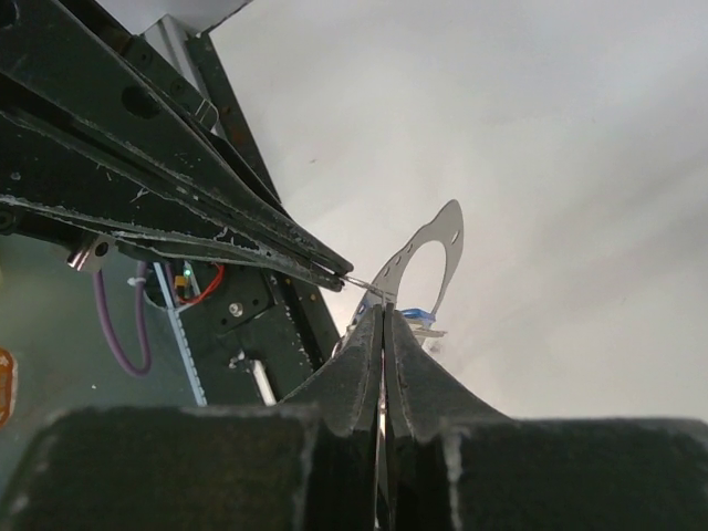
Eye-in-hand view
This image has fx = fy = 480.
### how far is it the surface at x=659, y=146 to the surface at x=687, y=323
Around 5.7 inches.

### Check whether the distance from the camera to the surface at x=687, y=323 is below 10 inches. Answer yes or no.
No.

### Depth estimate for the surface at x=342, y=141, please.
Around 19.1 inches.

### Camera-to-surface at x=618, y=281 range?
Around 14.4 inches.

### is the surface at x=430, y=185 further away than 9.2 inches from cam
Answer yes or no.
Yes.

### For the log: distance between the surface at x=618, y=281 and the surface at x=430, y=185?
Around 7.1 inches.

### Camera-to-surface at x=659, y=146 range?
Around 14.7 inches.

